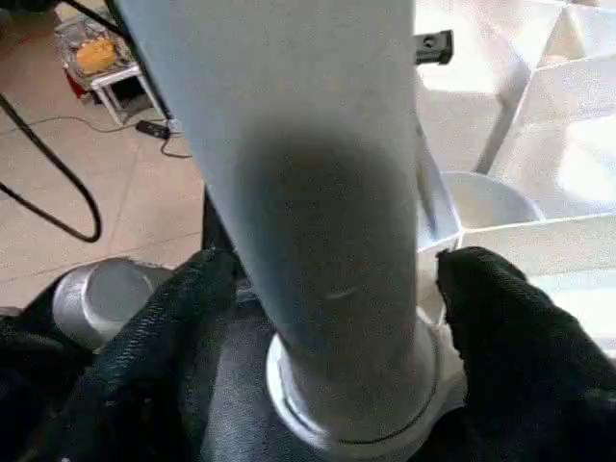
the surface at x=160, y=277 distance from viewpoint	38.4 centimetres
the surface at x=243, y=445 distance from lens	16.9 centimetres
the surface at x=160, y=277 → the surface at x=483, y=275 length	35.4 centimetres
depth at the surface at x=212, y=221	26.3 centimetres
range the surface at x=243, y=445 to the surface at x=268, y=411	1.7 centimetres
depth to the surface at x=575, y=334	6.4 centimetres
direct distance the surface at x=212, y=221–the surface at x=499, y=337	21.8 centimetres
